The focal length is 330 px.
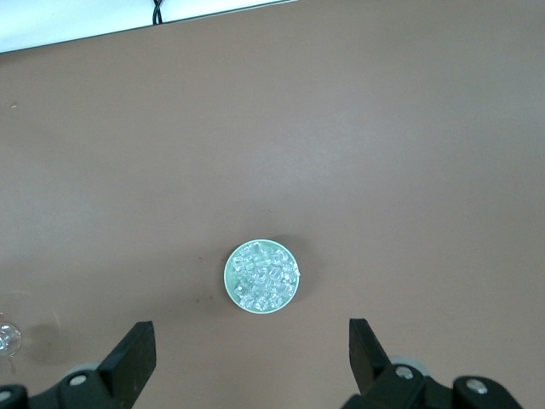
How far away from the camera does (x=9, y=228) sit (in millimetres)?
636

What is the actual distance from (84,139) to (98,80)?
0.379 ft

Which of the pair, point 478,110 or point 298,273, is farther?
point 478,110

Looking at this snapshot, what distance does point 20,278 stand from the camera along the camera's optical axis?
2.097 ft

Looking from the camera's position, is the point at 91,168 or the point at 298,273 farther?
the point at 91,168

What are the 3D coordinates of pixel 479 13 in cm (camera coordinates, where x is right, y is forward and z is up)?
(39.1, 62.4, 36.8)

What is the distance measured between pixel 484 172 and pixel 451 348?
1.156 feet

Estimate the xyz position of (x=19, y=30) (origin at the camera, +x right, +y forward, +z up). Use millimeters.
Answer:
(-477, 612, 328)

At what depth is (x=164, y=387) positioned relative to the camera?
649mm

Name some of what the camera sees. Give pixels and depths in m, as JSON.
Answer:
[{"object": "pale green bowl", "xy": [230, 285], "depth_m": 0.595}]

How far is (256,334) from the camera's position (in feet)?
2.118

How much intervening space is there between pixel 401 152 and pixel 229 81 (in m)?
0.357

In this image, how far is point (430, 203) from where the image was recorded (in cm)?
63.7

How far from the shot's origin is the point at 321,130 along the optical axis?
2.071 feet

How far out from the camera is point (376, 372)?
0.112 m

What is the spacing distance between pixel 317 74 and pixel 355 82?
7.5 centimetres

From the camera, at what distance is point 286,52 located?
62.5 centimetres
